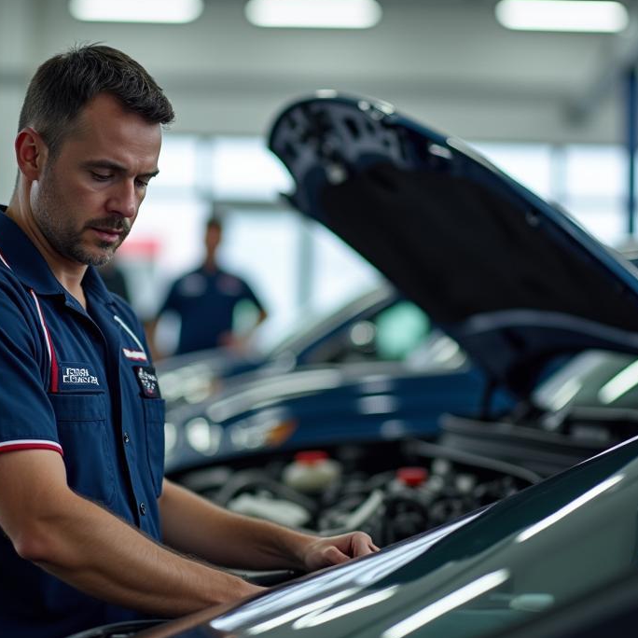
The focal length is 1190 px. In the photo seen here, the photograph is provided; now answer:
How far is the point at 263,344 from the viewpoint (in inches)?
426

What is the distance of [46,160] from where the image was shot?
69.9 inches

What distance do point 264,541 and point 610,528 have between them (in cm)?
77

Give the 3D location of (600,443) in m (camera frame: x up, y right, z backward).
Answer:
(-0.27, 0.60, -2.60)

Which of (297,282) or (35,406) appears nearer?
(35,406)

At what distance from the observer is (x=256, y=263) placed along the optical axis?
46.2 feet

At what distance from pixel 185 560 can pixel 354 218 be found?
1.36 m

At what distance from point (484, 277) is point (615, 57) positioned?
9.72 meters

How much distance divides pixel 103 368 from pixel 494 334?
1413 millimetres

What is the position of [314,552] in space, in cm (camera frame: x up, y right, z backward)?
(-37, -1, -188)

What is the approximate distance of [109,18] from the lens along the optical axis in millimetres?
12834

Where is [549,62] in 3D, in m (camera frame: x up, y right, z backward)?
(2.93, 2.64, -13.70)

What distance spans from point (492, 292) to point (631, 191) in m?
9.64

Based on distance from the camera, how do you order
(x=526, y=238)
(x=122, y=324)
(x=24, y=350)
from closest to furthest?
1. (x=24, y=350)
2. (x=122, y=324)
3. (x=526, y=238)

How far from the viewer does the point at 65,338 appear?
1.77m

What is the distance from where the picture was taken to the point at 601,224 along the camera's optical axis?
550 inches

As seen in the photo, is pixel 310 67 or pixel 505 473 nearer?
pixel 505 473

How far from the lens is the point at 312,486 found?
11.8 ft

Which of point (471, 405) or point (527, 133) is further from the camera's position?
point (527, 133)

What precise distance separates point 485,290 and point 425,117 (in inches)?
430

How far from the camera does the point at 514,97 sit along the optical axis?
13.7 m

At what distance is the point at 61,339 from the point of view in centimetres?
175

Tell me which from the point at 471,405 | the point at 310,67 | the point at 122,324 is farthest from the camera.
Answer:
the point at 310,67
